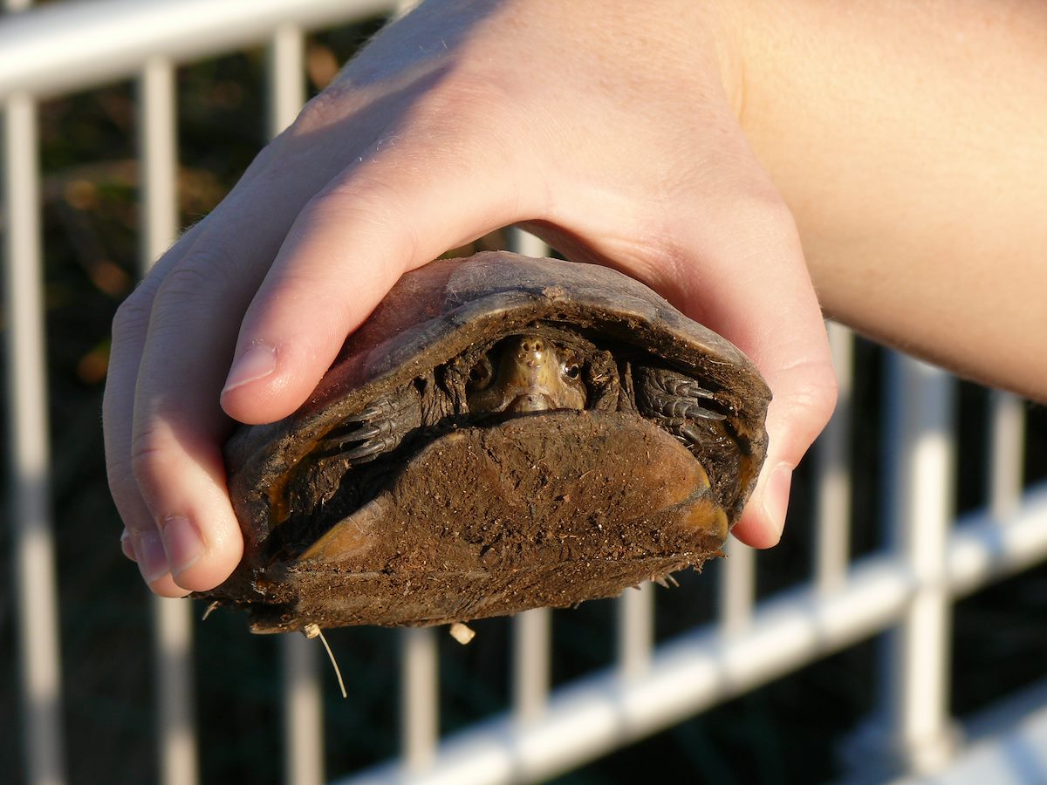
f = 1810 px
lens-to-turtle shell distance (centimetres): 32
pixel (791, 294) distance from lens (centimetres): 33
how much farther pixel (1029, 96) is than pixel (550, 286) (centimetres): 6
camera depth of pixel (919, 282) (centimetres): 39
